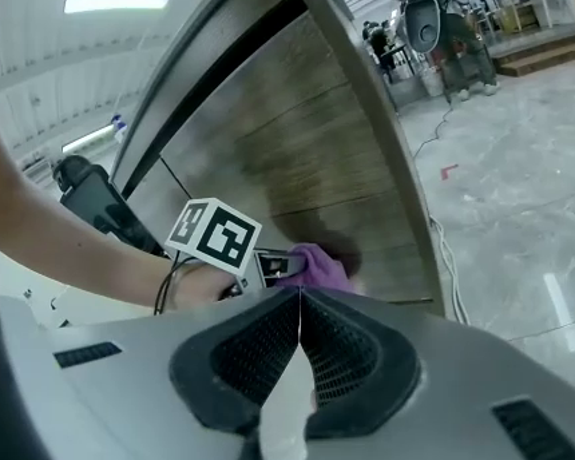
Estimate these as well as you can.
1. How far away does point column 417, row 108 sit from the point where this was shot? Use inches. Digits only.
65.0
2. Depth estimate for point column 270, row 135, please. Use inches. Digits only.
9.0
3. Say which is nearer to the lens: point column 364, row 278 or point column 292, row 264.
point column 292, row 264
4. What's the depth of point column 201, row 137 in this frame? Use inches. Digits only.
10.9
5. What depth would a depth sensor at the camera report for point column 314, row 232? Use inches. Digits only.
12.3
